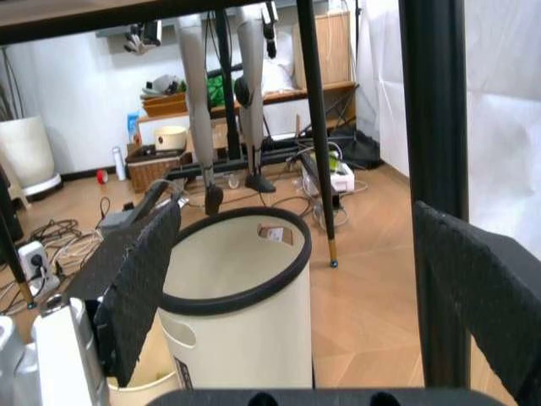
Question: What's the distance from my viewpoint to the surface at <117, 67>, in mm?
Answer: 2326 millimeters.

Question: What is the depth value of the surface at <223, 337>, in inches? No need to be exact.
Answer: 11 inches.

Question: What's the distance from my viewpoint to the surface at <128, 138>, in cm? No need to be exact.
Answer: 249 centimeters.

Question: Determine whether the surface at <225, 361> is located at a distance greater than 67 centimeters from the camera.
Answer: No.

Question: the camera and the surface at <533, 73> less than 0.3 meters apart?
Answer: No.

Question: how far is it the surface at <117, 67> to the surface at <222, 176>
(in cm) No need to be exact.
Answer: 130 centimeters.

